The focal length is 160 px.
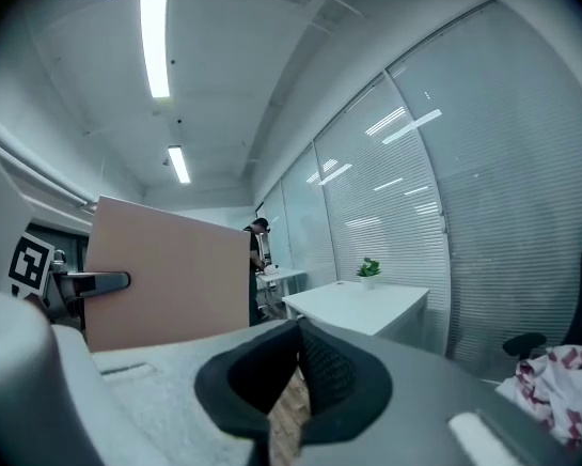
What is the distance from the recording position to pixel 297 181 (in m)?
2.324

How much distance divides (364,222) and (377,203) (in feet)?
0.677

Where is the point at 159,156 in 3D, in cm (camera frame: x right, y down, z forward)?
(-283.5, -167.0, 280.7)

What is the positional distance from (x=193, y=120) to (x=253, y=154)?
1.733 metres

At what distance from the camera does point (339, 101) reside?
1370 millimetres

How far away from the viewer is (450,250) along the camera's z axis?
27.52 inches

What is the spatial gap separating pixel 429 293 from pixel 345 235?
898mm

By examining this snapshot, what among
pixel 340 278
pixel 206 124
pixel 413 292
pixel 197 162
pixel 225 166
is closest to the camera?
pixel 413 292

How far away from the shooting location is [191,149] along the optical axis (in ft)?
9.654

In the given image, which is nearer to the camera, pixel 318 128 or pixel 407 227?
pixel 407 227

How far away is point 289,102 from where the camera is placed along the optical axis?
7.367 ft

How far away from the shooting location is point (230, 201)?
4573 mm

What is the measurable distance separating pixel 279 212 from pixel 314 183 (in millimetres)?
1241

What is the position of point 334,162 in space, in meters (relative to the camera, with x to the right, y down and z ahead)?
(0.447, -0.731, 1.574)

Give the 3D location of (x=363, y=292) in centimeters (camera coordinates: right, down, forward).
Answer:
(47.9, 39.0, 96.3)

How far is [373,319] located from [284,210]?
2.403 m

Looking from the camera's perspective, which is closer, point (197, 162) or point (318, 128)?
point (318, 128)

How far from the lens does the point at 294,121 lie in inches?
86.38

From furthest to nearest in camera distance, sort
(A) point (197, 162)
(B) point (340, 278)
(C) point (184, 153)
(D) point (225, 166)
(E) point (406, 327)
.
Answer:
(D) point (225, 166) → (A) point (197, 162) → (C) point (184, 153) → (B) point (340, 278) → (E) point (406, 327)

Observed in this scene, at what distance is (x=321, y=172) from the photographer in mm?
1785

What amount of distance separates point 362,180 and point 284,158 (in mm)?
1710

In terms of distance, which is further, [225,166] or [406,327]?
[225,166]

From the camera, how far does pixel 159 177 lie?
3534 mm
